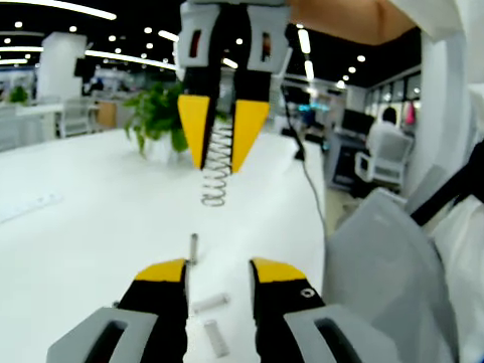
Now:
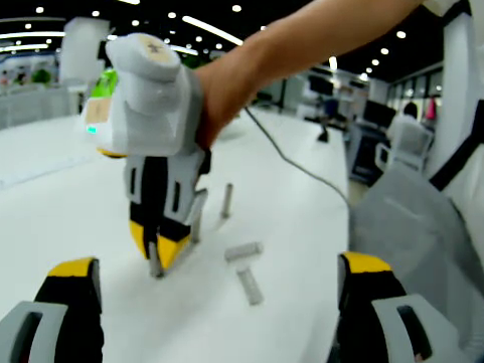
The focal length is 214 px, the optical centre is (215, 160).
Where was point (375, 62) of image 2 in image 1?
[352, 70]
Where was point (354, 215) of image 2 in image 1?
[330, 251]
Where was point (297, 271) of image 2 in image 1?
hidden
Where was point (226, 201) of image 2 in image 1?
[193, 251]
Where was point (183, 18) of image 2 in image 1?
[159, 33]
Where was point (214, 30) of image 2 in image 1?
hidden
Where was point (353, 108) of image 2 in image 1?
[331, 116]
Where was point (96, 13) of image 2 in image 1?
[73, 28]
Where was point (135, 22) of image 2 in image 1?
[112, 38]
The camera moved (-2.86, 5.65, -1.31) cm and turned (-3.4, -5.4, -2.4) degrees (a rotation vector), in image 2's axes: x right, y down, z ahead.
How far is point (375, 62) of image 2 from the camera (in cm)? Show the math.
In image 1: (352, 70)
Lens distortion: too large to triangulate
Estimated depth: about 421.8 cm
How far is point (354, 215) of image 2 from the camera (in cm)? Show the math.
In image 1: (330, 251)
Lens distortion: too large to triangulate
Estimated depth: about 36.8 cm
